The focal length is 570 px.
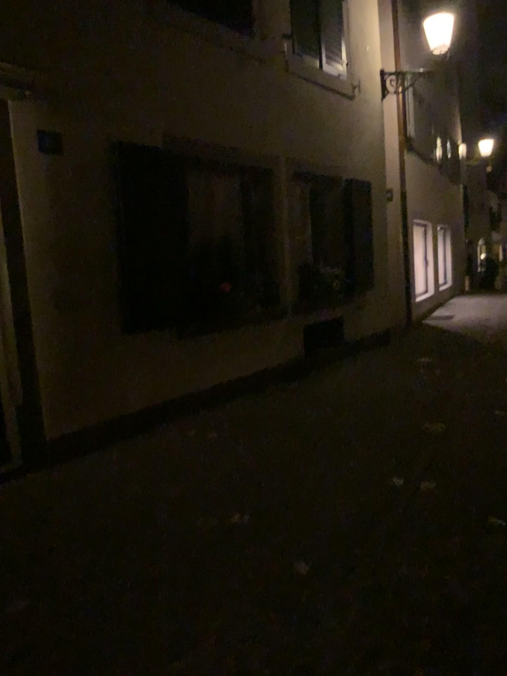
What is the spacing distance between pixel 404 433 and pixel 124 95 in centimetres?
348

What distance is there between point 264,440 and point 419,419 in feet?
4.43

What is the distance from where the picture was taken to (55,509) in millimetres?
3379

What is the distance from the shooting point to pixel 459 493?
134 inches

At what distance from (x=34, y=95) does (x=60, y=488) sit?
2.65 meters

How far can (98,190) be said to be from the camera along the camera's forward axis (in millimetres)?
4410

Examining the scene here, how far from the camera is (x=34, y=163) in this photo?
394 centimetres

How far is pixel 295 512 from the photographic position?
10.8 feet

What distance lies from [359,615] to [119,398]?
9.30 feet

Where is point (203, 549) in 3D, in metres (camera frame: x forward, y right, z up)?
(2.91, -0.25, -1.11)

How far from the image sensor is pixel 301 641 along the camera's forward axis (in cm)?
226

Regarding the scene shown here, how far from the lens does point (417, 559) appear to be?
2.72m

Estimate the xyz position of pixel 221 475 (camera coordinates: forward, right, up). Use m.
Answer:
(3.82, -0.20, -0.97)

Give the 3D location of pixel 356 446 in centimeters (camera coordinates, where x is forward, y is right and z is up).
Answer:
(425, 77, -86)

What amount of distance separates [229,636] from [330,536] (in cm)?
87

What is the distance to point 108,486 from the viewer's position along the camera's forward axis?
3.70m

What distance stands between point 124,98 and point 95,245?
4.04 feet

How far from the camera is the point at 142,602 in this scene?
8.26 ft
